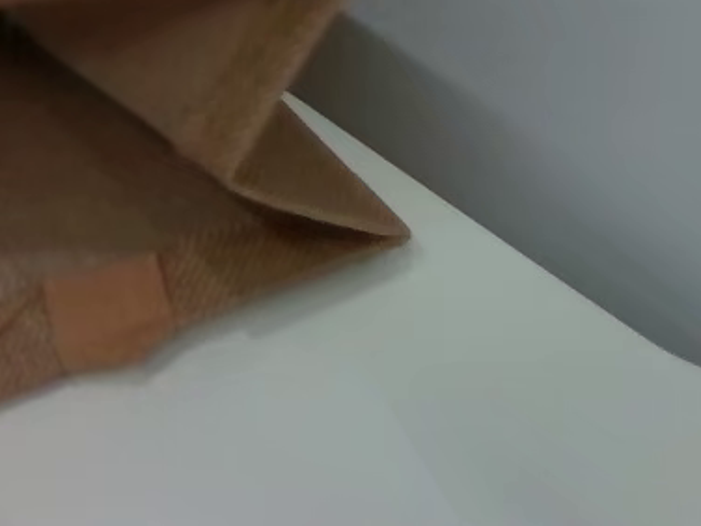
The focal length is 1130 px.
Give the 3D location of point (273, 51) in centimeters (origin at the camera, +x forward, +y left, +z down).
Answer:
(34.1, 2.3, -6.4)

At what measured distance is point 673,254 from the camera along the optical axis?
39.4 cm

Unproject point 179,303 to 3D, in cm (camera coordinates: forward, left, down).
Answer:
(34.9, 5.3, 1.3)

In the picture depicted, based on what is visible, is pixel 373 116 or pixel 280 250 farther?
pixel 373 116

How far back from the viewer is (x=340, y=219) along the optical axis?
35.8 cm

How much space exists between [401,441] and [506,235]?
129 mm

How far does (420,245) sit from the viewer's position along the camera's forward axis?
39.9cm

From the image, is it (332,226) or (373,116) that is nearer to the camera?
(332,226)

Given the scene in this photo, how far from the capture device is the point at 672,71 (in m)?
0.359

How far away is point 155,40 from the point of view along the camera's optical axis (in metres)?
0.365

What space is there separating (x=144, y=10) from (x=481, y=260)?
14.3 centimetres

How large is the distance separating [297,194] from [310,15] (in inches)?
2.29

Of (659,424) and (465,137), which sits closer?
(659,424)

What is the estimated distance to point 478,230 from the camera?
0.408m

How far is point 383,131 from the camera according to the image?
0.466 meters

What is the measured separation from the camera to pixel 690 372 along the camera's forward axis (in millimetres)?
376

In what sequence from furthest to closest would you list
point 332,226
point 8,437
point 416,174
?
point 416,174, point 332,226, point 8,437

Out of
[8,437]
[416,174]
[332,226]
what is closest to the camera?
[8,437]

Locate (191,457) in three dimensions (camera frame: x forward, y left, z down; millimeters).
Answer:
(326, 46, 57)

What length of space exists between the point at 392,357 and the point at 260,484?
0.065 m

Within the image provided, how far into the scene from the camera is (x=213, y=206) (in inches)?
14.81

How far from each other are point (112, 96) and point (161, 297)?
8.2 centimetres

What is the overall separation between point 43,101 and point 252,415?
0.147m
